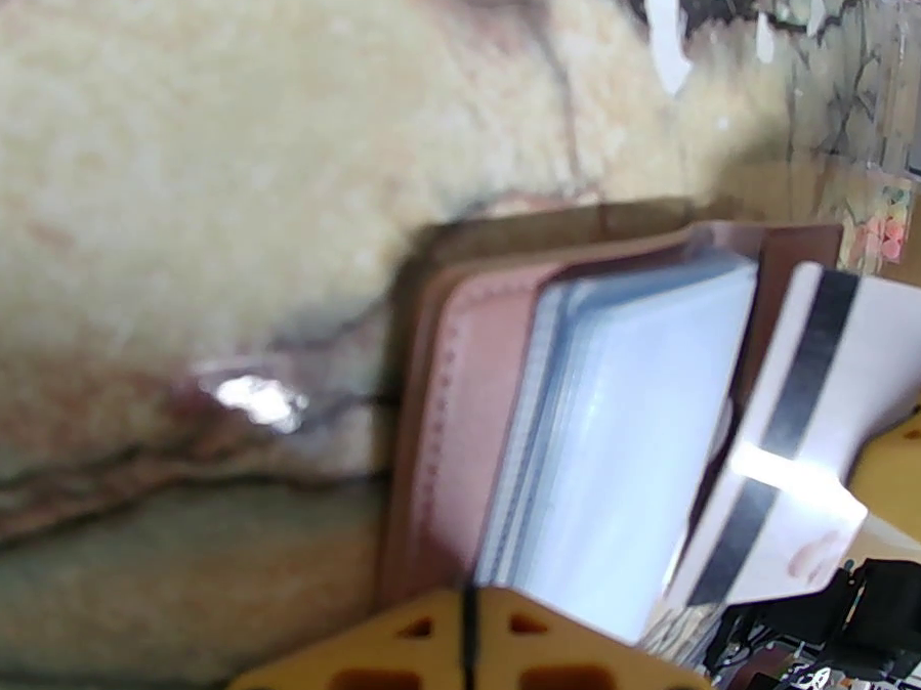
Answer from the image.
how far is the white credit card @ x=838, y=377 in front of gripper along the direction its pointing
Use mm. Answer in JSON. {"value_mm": 41}
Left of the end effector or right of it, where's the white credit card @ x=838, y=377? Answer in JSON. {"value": "right"}
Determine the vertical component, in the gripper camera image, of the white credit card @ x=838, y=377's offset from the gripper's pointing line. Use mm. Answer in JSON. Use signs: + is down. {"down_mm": -4}
